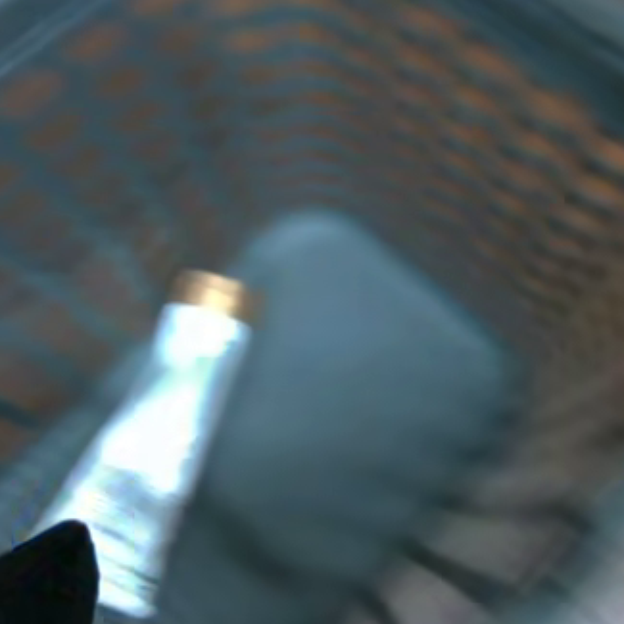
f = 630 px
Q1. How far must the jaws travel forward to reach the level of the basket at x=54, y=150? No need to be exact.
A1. about 21 centimetres

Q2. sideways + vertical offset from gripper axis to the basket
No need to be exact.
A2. left 15 centimetres, then up 3 centimetres

